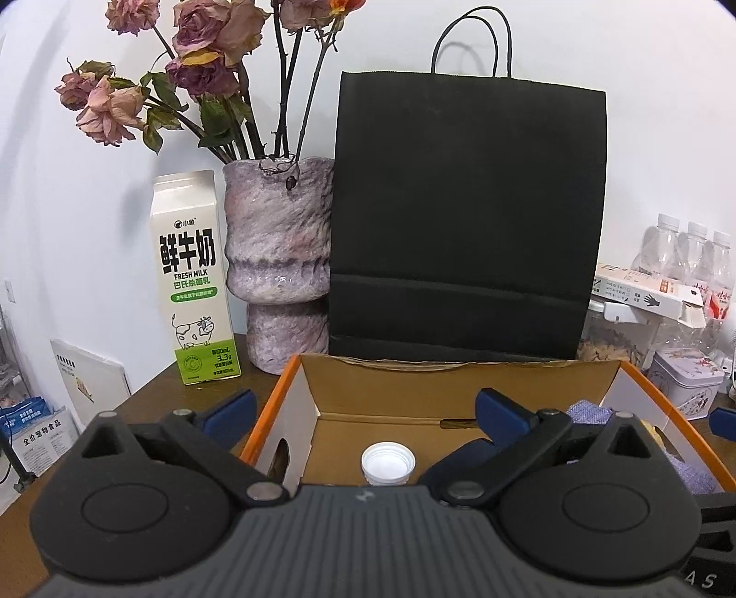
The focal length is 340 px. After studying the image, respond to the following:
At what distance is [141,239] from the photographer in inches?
20.03

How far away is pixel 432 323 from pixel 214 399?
24.0 centimetres

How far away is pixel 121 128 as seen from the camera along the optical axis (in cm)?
22.6

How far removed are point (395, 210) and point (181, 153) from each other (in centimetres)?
37.5

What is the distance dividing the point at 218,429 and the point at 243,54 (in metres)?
0.276

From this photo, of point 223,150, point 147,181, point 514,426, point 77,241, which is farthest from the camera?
point 77,241

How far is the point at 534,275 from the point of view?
0.926 ft

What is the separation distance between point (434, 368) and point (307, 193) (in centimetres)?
19.9

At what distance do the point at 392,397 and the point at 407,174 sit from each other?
19.8 centimetres

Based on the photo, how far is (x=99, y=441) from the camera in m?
0.068

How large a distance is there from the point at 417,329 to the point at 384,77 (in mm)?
240

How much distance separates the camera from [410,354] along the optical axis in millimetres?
335

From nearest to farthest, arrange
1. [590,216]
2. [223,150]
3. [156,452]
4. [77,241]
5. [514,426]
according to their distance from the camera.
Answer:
[156,452] < [514,426] < [590,216] < [223,150] < [77,241]

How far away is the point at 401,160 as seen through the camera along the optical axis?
28.1cm

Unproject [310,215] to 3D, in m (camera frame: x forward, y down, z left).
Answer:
(0.322, -0.089, 0.054)

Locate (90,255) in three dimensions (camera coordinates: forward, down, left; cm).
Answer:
(55.9, -10.9, 59.6)

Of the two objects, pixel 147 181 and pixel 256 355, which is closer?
pixel 256 355

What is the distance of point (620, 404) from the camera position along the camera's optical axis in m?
0.262

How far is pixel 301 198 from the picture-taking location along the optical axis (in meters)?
0.312

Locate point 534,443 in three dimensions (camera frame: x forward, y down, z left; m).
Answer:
(0.076, 0.035, -0.043)

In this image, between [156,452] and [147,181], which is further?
[147,181]

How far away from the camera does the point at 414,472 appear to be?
0.252 meters

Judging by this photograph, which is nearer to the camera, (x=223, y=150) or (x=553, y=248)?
(x=553, y=248)
